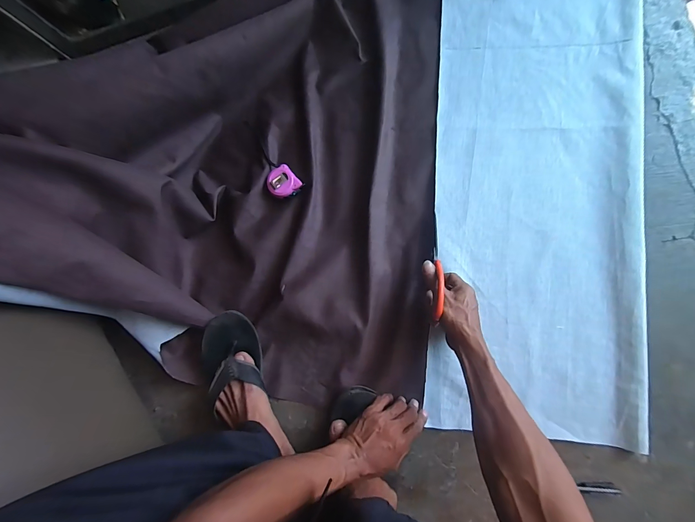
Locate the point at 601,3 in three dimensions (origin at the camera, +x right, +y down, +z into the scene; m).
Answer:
(0.462, -0.468, 0.575)

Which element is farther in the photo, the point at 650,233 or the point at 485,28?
the point at 485,28

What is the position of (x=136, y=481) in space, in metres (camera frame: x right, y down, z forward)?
(-0.211, 0.220, 0.315)

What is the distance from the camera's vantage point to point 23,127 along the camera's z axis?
0.398 m

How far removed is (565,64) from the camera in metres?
0.582

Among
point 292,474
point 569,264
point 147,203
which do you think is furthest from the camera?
point 569,264

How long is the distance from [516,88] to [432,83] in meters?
0.153

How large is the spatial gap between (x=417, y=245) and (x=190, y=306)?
425 mm

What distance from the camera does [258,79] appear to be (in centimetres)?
61.1

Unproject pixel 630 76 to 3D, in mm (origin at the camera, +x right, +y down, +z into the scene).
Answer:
(498, -325, 556)

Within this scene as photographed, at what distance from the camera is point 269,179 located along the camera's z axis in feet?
1.949

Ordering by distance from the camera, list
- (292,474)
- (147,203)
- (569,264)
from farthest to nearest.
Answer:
(569,264), (147,203), (292,474)

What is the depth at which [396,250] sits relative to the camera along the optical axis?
579 millimetres

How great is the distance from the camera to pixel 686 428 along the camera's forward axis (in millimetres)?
504

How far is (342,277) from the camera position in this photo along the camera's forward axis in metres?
0.575

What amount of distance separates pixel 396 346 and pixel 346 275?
154 mm

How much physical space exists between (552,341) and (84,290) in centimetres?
72.8

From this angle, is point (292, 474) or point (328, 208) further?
point (328, 208)

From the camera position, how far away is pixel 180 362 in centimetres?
59.8

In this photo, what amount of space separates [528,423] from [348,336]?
288mm

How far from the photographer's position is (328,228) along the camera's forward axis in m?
0.595

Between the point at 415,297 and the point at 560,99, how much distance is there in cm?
45.1

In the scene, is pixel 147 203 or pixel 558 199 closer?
pixel 147 203
